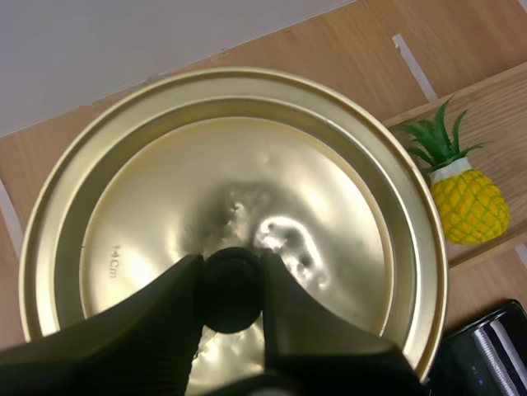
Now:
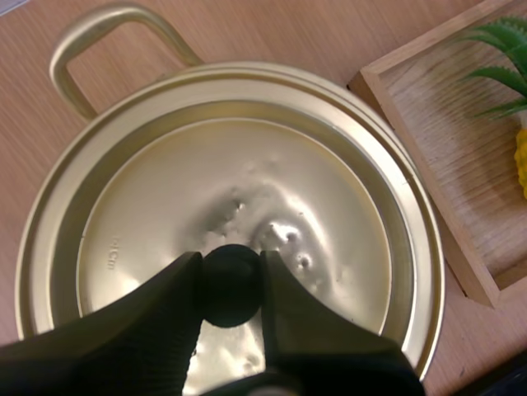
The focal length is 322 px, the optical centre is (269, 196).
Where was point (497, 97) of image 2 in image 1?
[423, 165]
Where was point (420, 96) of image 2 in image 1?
hidden
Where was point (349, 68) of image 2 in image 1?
hidden
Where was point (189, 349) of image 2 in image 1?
on the gripper
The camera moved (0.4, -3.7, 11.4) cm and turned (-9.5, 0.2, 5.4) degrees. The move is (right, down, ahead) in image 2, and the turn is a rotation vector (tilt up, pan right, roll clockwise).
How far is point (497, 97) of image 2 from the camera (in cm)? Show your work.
In image 1: (423, 165)
Lens distortion: small
Without the rotation = (423, 165) rotated by (9.5, -0.2, -5.4) degrees = (421, 95)
Disparity in x = 421 - 497 = -76 px
Pixels from centre = 421 - 269 = 152 px
Depth = (focal length * move right - pixels from centre * move ahead) / disparity = (322 * 0.4 - 152 * 11.4) / (-76) = (128.8 - 1732.8) / (-76) = -1604 / (-76) = 21.1 cm
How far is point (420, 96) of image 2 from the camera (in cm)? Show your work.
In image 1: hidden, so can't triangulate
Depth by eye: about 20.3 cm
